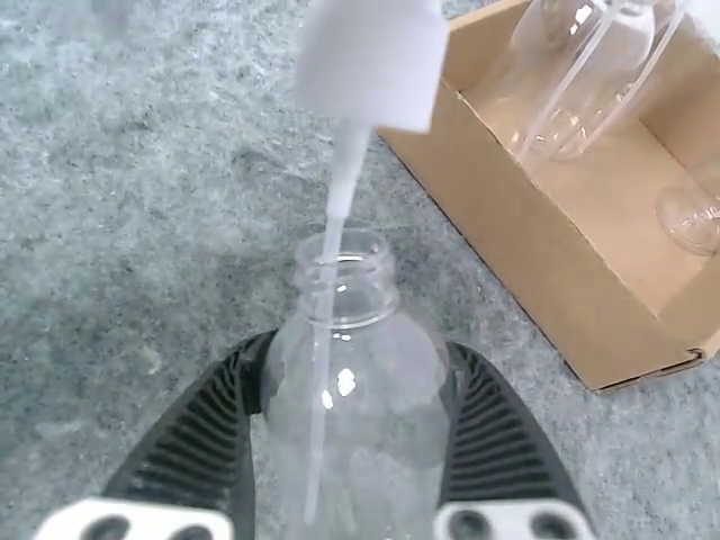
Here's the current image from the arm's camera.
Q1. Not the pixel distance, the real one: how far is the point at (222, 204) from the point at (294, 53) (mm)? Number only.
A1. 95

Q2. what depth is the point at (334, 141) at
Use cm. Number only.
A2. 23.1

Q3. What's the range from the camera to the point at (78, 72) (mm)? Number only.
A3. 215

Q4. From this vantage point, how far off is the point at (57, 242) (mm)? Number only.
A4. 182

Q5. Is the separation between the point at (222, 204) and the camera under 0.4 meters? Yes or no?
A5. Yes

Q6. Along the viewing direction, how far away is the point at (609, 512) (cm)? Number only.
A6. 19.3

